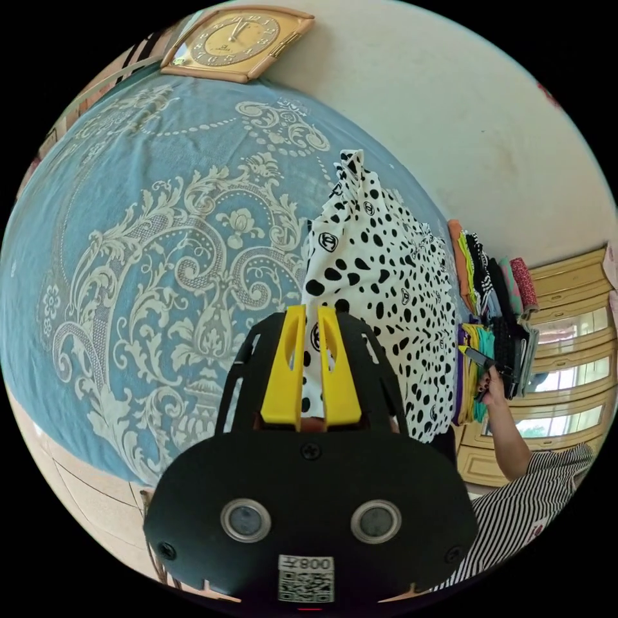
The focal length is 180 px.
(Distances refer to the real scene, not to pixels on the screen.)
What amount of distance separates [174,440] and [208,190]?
0.295 meters

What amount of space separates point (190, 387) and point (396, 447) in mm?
184

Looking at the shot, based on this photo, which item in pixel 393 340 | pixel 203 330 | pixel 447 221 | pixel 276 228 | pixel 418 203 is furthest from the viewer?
pixel 447 221

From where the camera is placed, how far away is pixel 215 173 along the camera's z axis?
0.186m

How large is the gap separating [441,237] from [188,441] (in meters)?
0.976

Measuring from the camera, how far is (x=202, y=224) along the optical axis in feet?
0.572

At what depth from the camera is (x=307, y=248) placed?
9.85 inches

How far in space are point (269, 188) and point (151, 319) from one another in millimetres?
235

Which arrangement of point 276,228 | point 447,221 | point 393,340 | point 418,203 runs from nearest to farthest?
point 276,228 → point 393,340 → point 418,203 → point 447,221

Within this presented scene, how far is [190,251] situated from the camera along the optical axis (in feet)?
0.541

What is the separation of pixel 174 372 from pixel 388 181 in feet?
2.189

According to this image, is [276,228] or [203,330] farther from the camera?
[276,228]

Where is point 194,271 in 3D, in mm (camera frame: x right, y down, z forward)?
(-126, -45, 166)

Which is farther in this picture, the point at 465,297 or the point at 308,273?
the point at 465,297

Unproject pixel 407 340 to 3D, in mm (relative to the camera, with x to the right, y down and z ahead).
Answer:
(197, 54, 339)

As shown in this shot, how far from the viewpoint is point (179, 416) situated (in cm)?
13.5

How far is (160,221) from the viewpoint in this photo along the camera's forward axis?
147 millimetres

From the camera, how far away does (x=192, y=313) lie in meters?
0.161

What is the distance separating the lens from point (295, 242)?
241 millimetres

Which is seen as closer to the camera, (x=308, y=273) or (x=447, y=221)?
(x=308, y=273)

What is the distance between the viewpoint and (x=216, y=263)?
0.593 feet

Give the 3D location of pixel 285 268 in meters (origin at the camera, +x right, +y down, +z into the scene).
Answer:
(-0.034, -0.059, 0.227)

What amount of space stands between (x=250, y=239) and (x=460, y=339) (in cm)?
75.9
